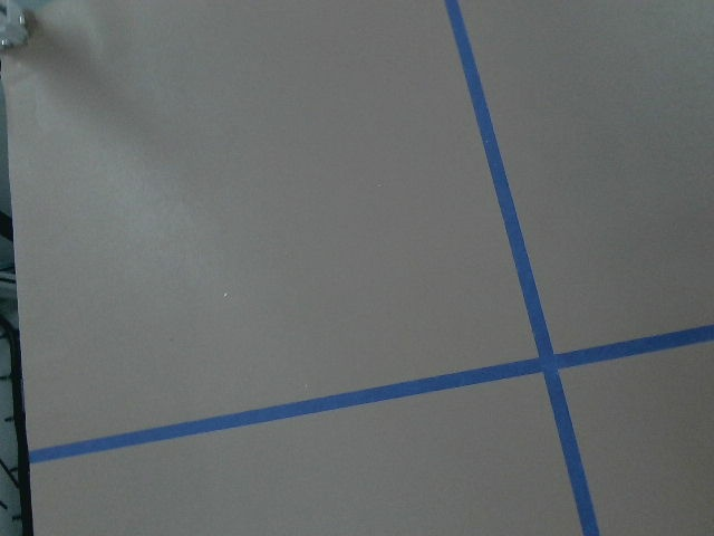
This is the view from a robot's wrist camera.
Question: What's the range from the camera to the point at (205, 517), in centimetres?
Answer: Looks like 37.4 centimeters.

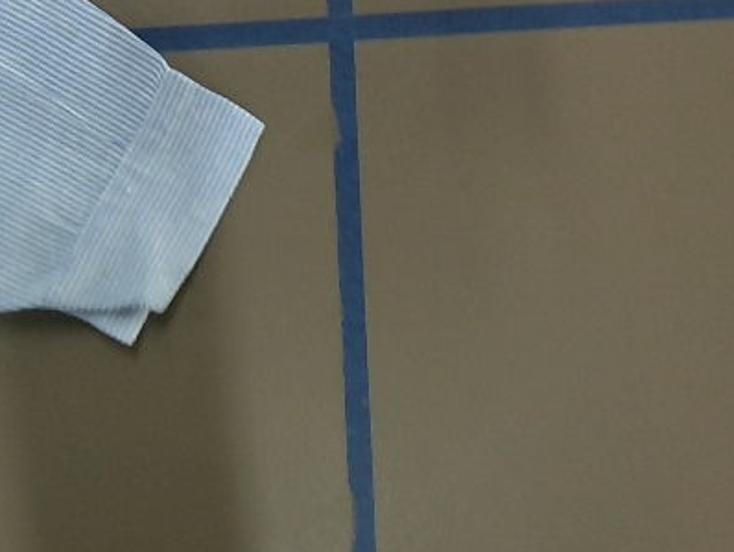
Question: What's the range from the camera to the point at (651, 322), in centimetres?
Answer: Looks like 34.8 centimeters.

